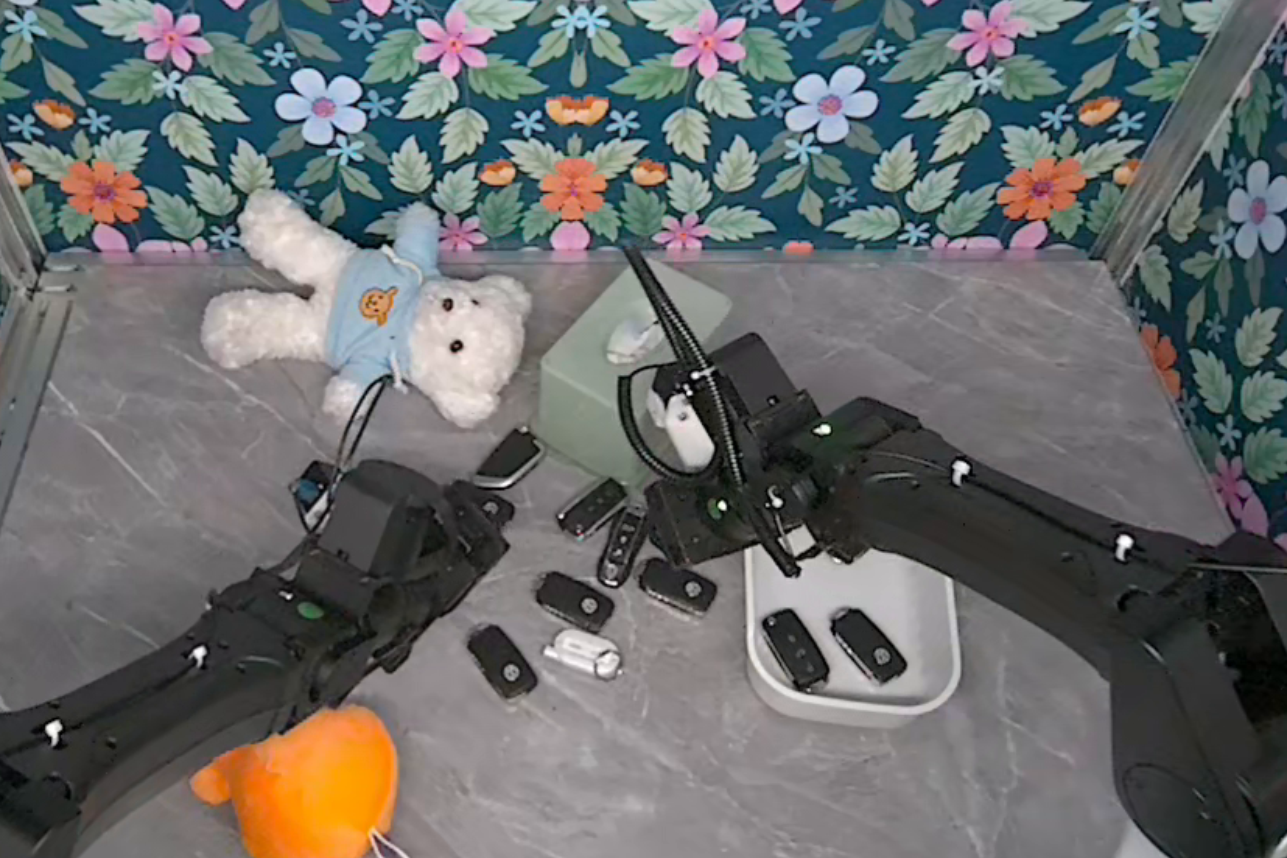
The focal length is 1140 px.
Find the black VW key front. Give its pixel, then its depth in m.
(508, 675), 0.919 m
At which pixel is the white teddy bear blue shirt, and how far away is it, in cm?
(391, 319), 106.5 cm
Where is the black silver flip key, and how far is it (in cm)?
(519, 455), 105.0 cm
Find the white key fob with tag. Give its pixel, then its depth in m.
(601, 657), 0.931 m
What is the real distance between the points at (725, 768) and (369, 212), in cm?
65.8
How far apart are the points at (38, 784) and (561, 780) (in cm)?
49.8
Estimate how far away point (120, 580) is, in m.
0.995
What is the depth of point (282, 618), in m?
0.642
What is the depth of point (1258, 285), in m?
1.041
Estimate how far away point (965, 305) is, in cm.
118.6
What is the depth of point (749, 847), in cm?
84.9
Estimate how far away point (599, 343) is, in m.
1.031
